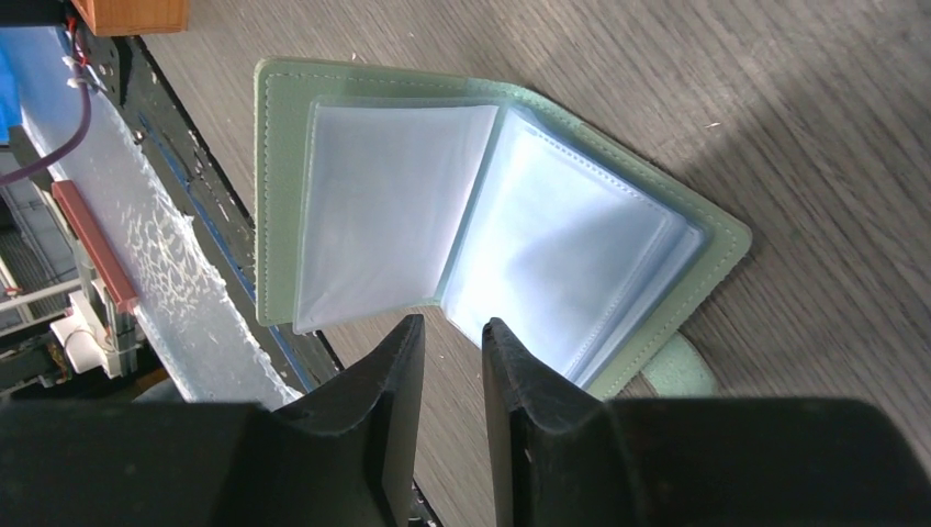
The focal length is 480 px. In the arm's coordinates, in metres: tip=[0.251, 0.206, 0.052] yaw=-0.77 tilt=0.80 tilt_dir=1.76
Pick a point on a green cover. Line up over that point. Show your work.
Green cover: pixel (292, 79)
Where the gripper would land: (512, 287)
Error right in the image: about -0.028 m
Error up in the image: about 0.073 m
Image right, in the arm's axes = (cos(yaw), sin(yaw)) = (cos(-0.77), sin(-0.77)) = (0.718, -0.696)
Image up, in the arm's axes = (-sin(yaw), cos(yaw)) = (0.696, 0.718)
Move = error right * image right + error up * image up = -0.028 * (0.718, -0.696) + 0.073 * (0.696, 0.718) = (0.031, 0.072) m
New position = tip + move = (0.251, 0.206) + (0.031, 0.072) = (0.282, 0.278) m
Distance to move = sqrt(0.031^2 + 0.072^2) = 0.078 m
Lined up already (within 0.02 m)? 0.078 >= 0.02, so no
